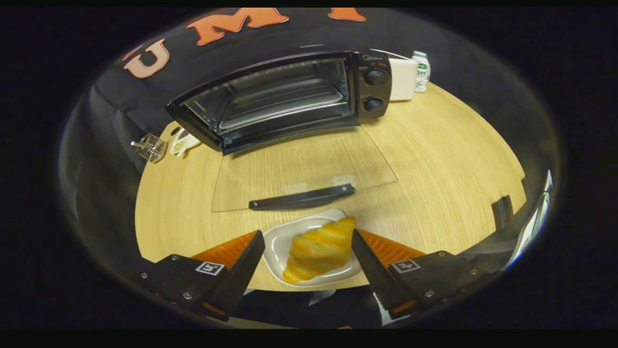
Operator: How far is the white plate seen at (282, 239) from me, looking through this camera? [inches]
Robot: The white plate seen at (282, 239) sits about 9.7 in away.
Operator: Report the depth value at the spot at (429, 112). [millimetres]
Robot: About 305 mm from the camera.
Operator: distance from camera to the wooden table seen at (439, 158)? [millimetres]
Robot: Its depth is about 260 mm.
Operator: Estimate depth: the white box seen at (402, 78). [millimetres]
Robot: 276 mm or so.
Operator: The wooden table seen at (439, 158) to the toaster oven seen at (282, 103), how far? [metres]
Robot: roughly 0.329 m
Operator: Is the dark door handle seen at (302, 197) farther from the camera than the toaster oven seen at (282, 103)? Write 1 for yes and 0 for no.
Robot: 0
